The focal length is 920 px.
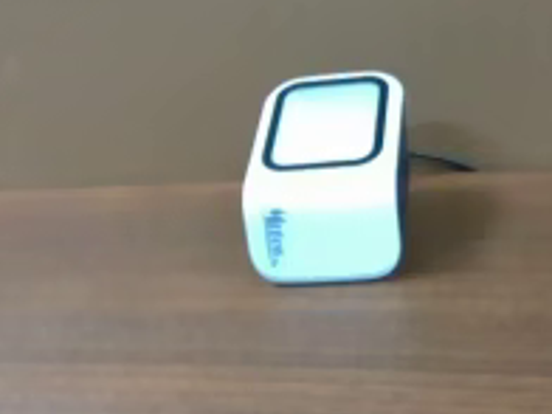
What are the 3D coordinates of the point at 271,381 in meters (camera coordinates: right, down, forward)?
(-0.001, 0.086, 0.453)

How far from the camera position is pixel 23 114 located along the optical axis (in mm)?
733

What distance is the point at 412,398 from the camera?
1.371 feet

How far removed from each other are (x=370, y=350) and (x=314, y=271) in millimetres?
80

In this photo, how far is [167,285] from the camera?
1.858 feet

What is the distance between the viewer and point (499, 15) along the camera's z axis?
57.8 cm

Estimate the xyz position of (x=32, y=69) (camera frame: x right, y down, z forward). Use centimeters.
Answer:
(-18.0, -10.4, 71.3)

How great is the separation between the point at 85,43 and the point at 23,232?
0.144m

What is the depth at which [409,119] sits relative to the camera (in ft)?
2.070

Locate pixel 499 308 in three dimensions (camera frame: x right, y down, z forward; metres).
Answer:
(0.118, 0.053, 0.470)

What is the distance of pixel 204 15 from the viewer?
0.646 metres

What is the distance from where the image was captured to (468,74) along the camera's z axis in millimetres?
603

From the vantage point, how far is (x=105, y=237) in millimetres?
651

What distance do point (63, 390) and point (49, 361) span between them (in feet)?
0.113

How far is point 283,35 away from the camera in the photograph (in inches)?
24.94
